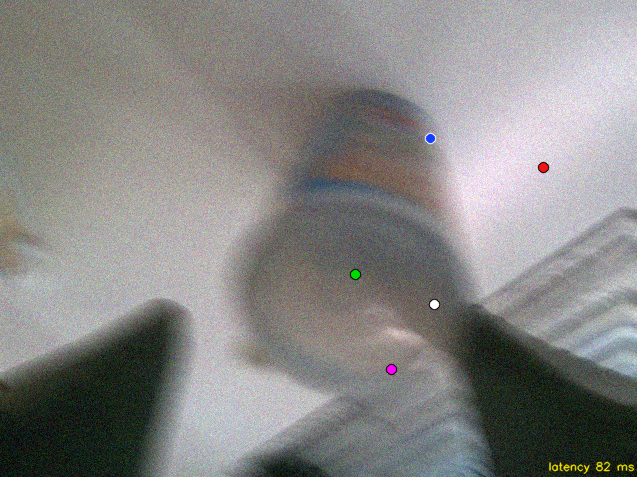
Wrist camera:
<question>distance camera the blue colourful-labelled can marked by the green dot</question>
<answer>Roughly 121 mm from the viewpoint.</answer>
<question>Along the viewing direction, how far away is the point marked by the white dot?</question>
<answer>I'd estimate 122 mm.</answer>
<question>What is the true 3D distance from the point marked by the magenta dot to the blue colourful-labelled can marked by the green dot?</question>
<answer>Looks like 32 mm.</answer>
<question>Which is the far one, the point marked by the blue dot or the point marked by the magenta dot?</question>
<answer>The point marked by the blue dot is the farther one.</answer>
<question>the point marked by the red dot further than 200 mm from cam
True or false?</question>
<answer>true</answer>
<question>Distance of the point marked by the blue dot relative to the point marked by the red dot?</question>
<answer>My estimate is 69 mm.</answer>
